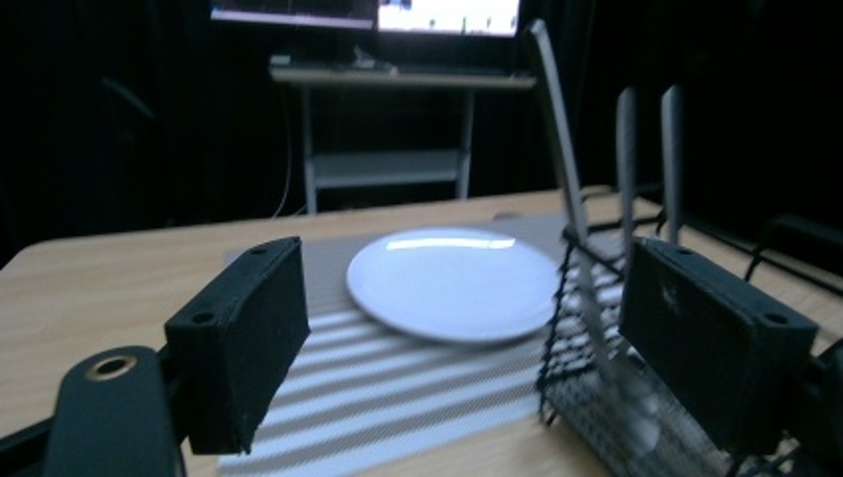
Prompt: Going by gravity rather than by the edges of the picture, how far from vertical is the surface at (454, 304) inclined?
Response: 88 degrees

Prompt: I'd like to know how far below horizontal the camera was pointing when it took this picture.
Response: 24 degrees

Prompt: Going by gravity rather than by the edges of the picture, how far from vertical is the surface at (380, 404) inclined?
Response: 89 degrees

